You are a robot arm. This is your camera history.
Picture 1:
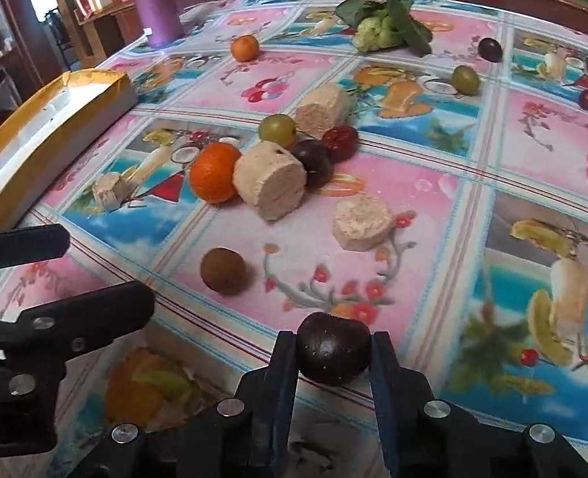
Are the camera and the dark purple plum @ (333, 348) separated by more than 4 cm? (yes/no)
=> yes
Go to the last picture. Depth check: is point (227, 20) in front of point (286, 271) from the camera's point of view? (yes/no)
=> no
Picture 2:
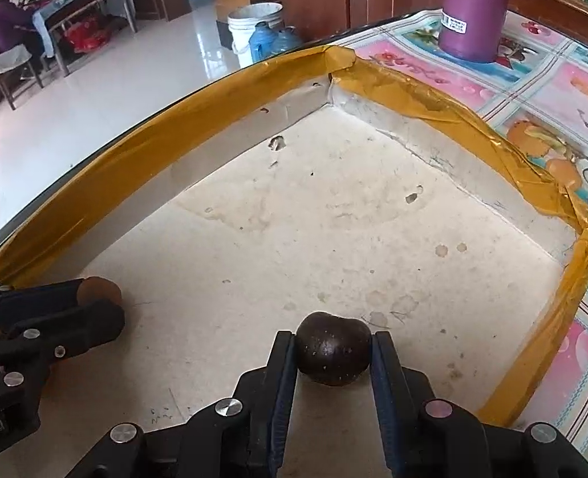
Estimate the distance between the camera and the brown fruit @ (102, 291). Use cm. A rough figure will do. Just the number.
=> 14
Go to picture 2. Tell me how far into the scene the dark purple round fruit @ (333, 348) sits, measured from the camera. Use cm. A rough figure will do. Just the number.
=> 11
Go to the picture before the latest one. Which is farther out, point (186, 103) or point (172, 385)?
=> point (186, 103)
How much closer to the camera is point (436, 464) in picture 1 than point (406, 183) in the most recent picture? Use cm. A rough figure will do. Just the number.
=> 12
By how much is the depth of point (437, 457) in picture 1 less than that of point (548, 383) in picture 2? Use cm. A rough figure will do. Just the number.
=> 5
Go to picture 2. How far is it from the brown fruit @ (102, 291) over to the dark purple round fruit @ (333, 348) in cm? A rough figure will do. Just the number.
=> 11
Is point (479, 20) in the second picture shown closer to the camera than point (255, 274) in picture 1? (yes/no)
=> no
